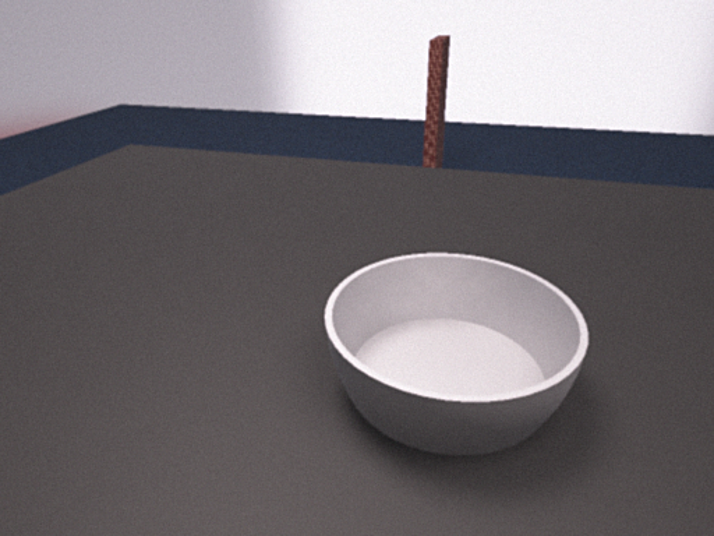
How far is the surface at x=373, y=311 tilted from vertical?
17 degrees
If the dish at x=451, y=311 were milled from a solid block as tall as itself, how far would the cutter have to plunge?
43 millimeters
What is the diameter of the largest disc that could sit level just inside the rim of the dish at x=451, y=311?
132 millimeters
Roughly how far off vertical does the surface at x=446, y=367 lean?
90 degrees
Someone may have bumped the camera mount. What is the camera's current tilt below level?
29 degrees
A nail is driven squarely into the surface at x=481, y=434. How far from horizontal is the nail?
14 degrees
